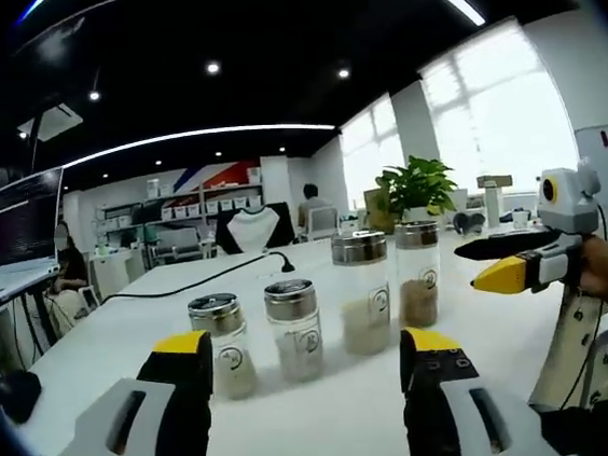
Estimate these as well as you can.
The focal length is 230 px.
[INFO] point column 133, row 243 range from camera: 3.9 m
[INFO] point column 154, row 135-to-point column 248, row 164 depth gap: 1.9 m
[INFO] camera depth of point column 448, row 76: 1.8 m
